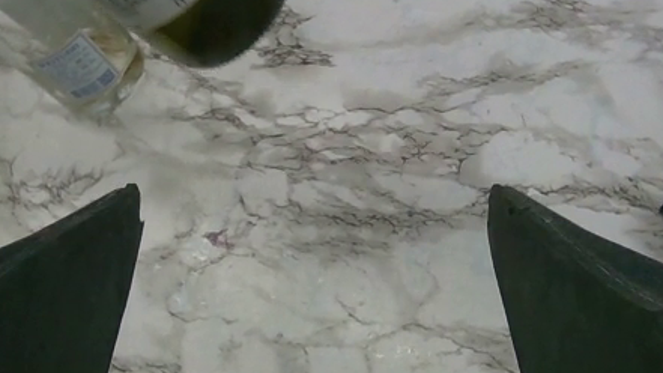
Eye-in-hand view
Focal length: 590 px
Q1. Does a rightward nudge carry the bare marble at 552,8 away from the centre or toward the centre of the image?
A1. away from the centre

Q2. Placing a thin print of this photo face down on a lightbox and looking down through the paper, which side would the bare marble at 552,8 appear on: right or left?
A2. left

